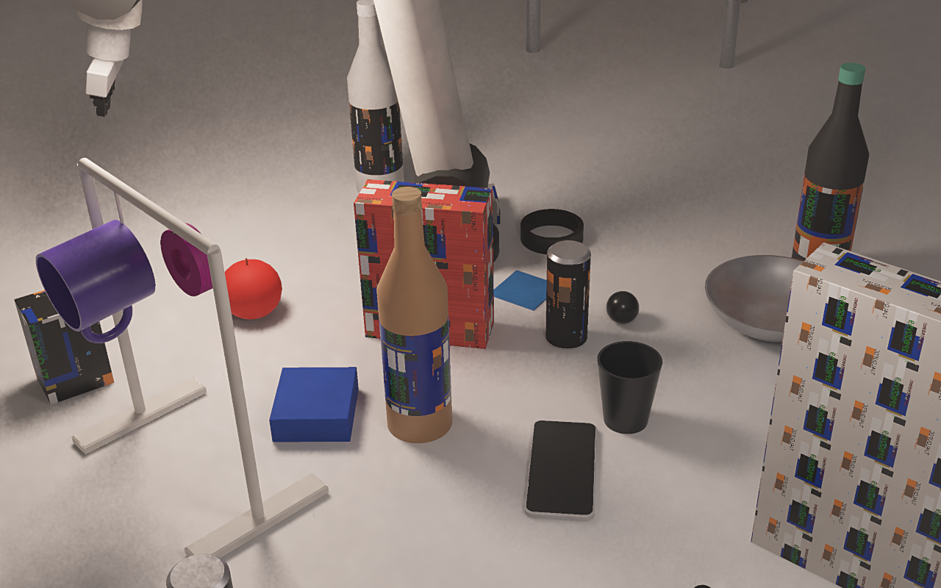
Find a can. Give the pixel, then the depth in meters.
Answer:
(567, 294), 1.401 meters

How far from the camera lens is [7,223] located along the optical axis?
5.759ft

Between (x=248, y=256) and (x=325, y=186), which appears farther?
(x=325, y=186)

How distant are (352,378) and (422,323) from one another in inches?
6.97

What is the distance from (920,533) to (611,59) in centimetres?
139.9

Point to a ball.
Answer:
[622, 307]

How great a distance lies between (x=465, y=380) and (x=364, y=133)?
50.7cm

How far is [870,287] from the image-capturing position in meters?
0.965

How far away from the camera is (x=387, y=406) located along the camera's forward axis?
130.6 centimetres

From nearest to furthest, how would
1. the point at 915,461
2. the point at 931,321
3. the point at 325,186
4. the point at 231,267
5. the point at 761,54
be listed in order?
the point at 931,321 → the point at 915,461 → the point at 231,267 → the point at 325,186 → the point at 761,54

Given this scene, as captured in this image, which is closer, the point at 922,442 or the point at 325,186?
the point at 922,442

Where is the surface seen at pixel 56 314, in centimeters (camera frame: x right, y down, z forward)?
(-47.8, 2.3, 133.1)

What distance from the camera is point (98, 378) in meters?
1.399

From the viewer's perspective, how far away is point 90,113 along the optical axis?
2.088m

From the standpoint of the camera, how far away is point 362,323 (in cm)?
151.2

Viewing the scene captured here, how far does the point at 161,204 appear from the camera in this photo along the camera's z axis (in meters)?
1.794

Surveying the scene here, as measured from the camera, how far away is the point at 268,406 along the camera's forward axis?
4.493ft

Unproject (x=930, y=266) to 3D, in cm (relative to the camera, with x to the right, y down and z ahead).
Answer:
(63.8, -3.8, 159.8)

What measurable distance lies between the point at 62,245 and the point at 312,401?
0.336 meters
